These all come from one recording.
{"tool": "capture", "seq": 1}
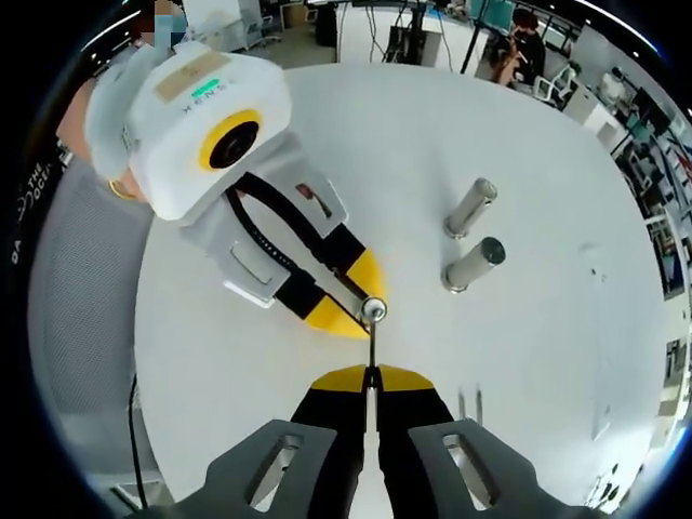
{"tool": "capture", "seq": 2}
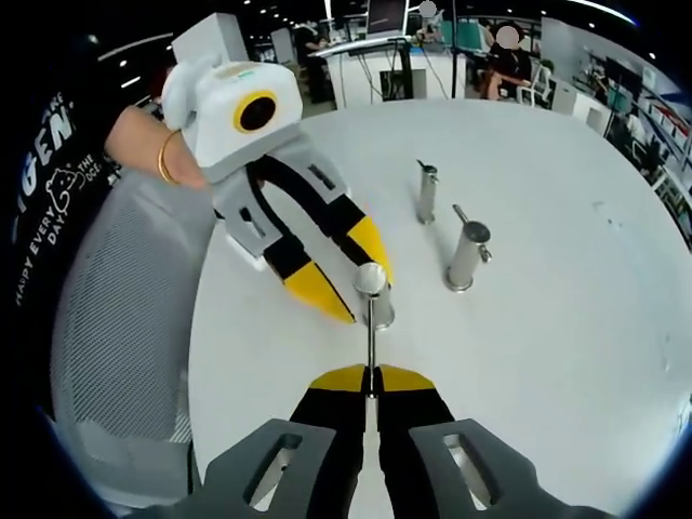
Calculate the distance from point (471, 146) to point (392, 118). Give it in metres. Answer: Roughly 0.175 meters
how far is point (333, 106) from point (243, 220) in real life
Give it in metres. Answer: Roughly 3.093 meters
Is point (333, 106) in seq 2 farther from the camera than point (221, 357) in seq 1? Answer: Yes
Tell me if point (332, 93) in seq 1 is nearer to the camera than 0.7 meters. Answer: Yes
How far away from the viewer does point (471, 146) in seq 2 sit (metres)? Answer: Roughly 0.305 meters
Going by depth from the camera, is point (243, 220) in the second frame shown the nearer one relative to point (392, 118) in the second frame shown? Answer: Yes
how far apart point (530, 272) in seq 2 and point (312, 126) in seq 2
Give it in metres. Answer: Roughly 0.470 meters
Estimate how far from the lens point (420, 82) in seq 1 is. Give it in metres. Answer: Roughly 0.310 meters
